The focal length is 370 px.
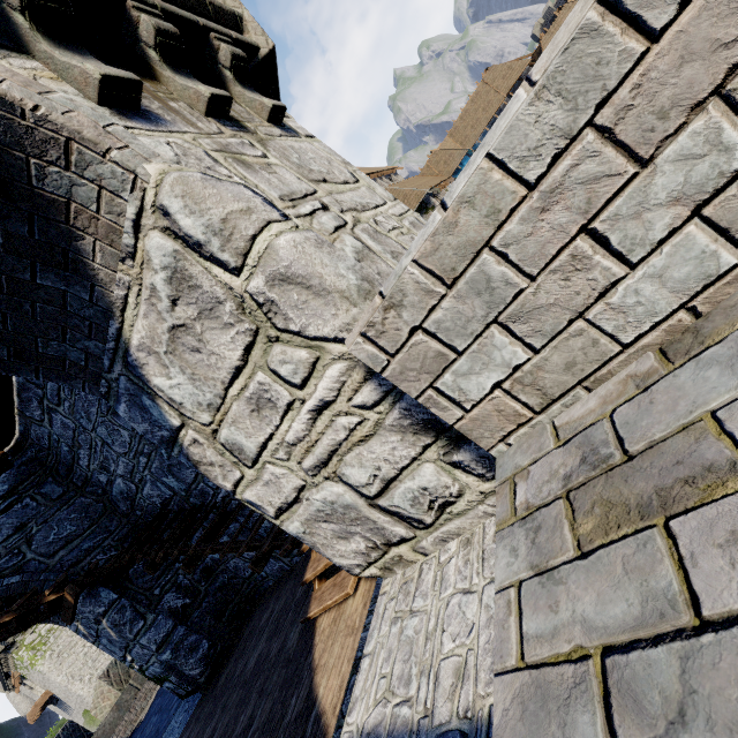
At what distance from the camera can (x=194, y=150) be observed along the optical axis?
2555 millimetres

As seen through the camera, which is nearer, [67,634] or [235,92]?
[235,92]

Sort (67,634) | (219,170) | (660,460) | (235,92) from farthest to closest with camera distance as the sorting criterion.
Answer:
(67,634) > (235,92) > (219,170) > (660,460)

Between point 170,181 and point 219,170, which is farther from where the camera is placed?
point 219,170

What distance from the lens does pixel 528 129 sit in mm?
1267

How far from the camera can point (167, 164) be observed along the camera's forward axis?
213 cm

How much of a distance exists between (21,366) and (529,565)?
3.74m

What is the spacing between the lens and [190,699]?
7.37 meters

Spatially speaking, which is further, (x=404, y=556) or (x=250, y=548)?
(x=250, y=548)

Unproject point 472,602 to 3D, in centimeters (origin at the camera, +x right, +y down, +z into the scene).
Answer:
(61, 137, 217)

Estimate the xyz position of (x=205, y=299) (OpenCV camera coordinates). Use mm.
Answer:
(-1008, -431, 2279)

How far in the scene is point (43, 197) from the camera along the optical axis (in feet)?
6.86

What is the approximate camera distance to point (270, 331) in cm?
226

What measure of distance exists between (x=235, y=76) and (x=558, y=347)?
430cm

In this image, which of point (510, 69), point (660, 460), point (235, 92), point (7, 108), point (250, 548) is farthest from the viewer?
point (510, 69)

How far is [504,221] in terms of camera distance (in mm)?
1428

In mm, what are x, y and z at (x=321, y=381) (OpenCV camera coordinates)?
(-303, 77, 2338)

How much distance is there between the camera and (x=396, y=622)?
108 inches

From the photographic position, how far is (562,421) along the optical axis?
1725 mm

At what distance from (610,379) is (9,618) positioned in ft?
27.0

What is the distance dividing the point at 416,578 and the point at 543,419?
5.96 feet

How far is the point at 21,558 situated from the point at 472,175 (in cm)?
936

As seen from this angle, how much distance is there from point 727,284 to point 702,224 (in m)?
0.25
